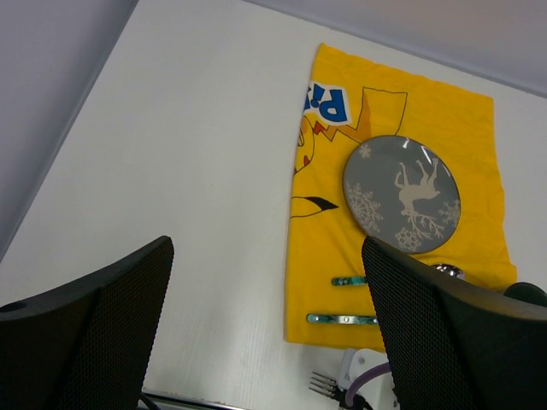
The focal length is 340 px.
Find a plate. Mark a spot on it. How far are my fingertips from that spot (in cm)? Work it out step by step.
Where the fingertips would meet: at (266, 247), depth ≈ 14.9 cm
Plate: at (402, 194), depth ≈ 57.0 cm
Ahead = object depth - fingertip depth = 57.0 - 14.9 = 42.1 cm
Right of the fingertips ≈ 22.1 cm
Down from the fingertips ≈ -3.9 cm
Distance = √(ahead² + right² + down²) = √(42.1² + 22.1² + (-3.9)²) = 47.7 cm
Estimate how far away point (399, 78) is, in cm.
66.8
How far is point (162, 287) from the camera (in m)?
0.14
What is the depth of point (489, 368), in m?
0.07
